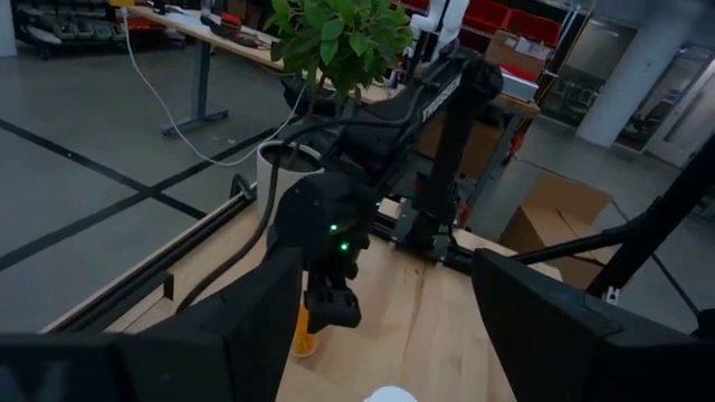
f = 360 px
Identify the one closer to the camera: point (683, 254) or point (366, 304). Point (366, 304)
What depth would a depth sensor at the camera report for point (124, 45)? Around 3.8 metres
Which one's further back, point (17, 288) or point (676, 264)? Point (676, 264)
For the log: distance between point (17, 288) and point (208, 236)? Around 1.3 metres
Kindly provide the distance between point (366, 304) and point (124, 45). Around 4.5 metres
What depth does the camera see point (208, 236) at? Around 0.6 metres
